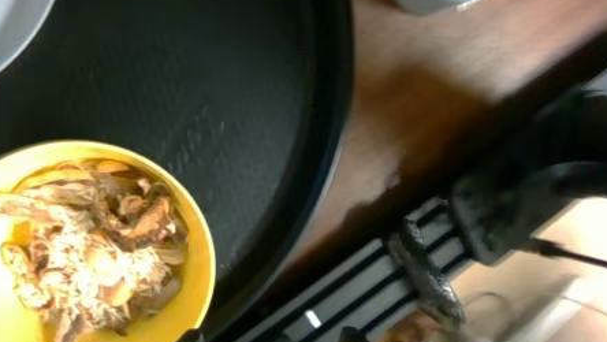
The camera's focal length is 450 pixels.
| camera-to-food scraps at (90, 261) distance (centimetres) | 21.3 |
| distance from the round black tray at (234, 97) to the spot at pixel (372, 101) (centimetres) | 8.6 |
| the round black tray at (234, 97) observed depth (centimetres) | 25.0 |
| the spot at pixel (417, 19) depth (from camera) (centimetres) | 28.1 |
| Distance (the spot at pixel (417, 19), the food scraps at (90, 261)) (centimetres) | 23.3 |
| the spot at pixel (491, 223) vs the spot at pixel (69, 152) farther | spot at pixel (491, 223) |
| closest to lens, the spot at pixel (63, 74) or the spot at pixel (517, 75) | spot at pixel (63, 74) |
